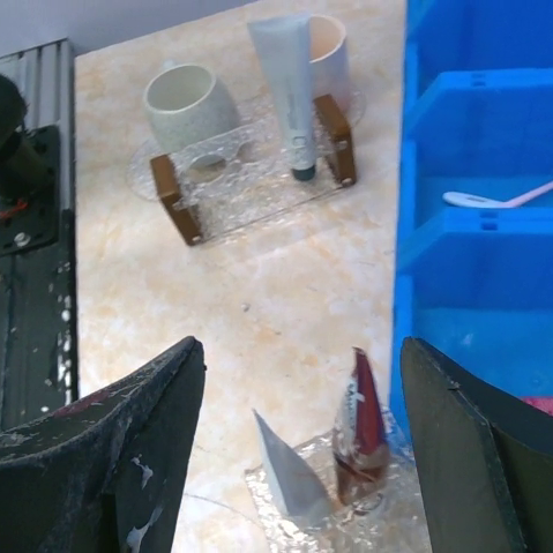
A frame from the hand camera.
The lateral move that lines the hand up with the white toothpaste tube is 26 millimeters to the left.
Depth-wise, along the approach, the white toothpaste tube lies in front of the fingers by 322 millimeters.
